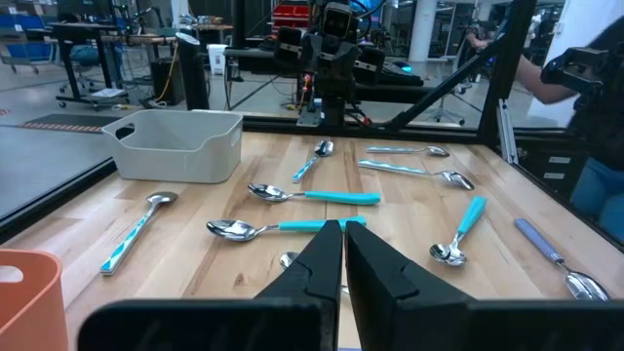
* **camera depth of the spot at (251, 184):** 0.48 metres.
* **farther target (the spot at (582, 151), the spot at (239, 228)):** The spot at (582, 151).
* **additional distance the spot at (111, 63) beyond the spot at (2, 146):** 1.21 metres.
